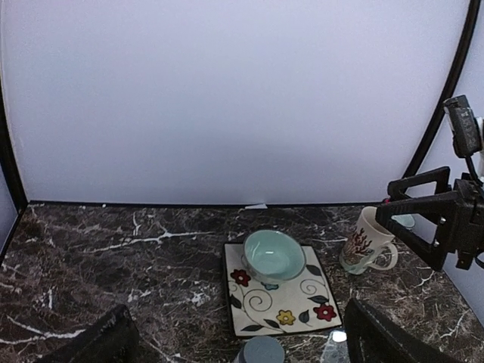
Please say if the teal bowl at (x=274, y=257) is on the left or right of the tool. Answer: right
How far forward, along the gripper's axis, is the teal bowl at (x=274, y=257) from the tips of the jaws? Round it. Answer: 32 cm
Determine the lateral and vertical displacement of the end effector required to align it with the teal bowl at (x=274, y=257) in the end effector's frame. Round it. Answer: right 7 cm, then down 24 cm
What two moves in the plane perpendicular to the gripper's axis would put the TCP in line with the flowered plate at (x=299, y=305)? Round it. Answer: right 11 cm, then down 30 cm
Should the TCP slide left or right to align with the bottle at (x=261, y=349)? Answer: right
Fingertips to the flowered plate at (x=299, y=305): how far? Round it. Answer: 40 cm
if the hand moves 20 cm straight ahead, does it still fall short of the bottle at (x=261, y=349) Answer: no
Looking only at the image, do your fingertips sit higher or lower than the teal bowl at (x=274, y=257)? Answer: lower
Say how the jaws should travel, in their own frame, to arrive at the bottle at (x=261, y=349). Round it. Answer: right 3 cm, then down 20 cm, then forward 10 cm
